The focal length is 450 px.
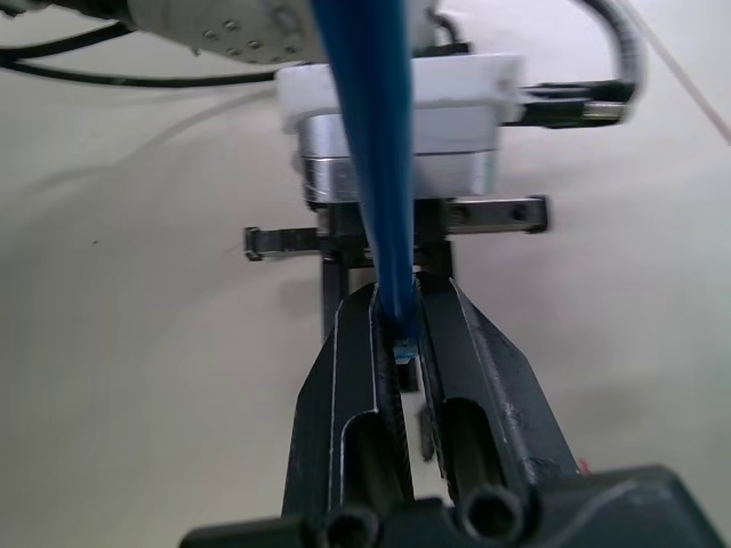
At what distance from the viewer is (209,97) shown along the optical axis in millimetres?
261

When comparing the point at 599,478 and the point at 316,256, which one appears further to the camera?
the point at 316,256

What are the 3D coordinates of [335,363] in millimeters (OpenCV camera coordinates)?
(-4, 14, 72)

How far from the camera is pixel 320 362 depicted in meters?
0.073

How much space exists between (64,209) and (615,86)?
25.2 centimetres

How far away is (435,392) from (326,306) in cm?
8.5

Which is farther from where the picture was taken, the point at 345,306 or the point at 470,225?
the point at 470,225

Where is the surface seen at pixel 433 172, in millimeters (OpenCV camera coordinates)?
(18, -25, 112)

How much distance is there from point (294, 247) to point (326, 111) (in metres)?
0.082

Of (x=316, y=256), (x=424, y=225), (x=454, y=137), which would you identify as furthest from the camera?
(x=316, y=256)

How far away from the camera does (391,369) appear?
0.074m

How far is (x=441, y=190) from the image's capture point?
0.377 feet

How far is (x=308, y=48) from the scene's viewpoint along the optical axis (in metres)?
0.187

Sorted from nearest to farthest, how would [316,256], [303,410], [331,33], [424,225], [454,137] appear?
[331,33], [303,410], [454,137], [424,225], [316,256]

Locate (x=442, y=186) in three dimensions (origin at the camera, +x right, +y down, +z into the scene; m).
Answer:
(0.021, -0.022, 0.114)

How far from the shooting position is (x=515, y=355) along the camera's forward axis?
0.069m

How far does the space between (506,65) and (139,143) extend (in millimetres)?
215

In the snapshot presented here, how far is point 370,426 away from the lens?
64mm

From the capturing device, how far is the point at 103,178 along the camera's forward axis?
9.45 inches

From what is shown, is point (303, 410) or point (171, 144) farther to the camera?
point (171, 144)

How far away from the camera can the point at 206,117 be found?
255 millimetres

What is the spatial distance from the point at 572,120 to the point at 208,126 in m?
0.196

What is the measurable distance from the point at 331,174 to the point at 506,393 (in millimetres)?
68
